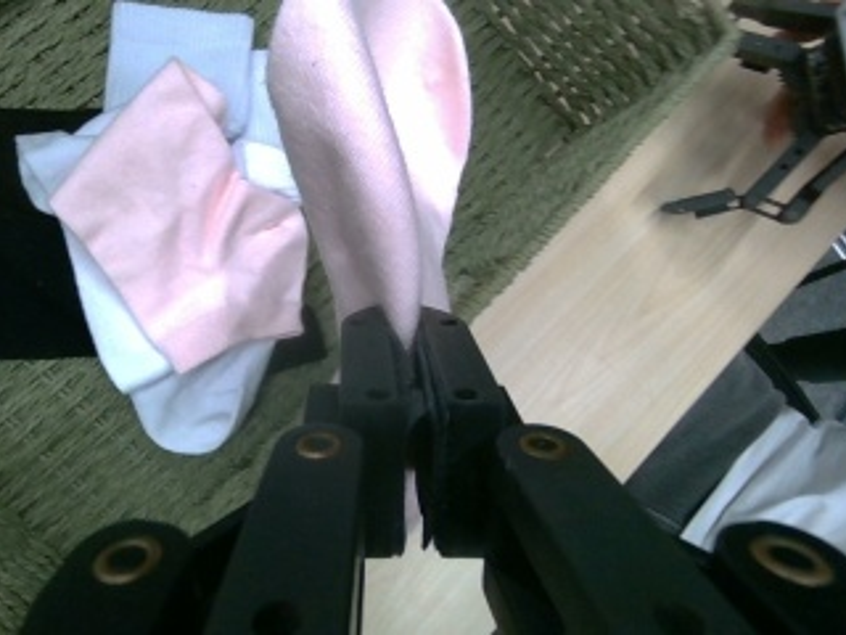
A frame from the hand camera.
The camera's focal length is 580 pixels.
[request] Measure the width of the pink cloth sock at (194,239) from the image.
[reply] Edge to edge, the pink cloth sock at (194,239) spans 7.3 cm.
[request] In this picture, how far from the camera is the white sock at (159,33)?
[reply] The distance between the lens and the white sock at (159,33) is 28.6 cm.
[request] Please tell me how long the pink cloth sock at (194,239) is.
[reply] The length of the pink cloth sock at (194,239) is about 11.6 cm.
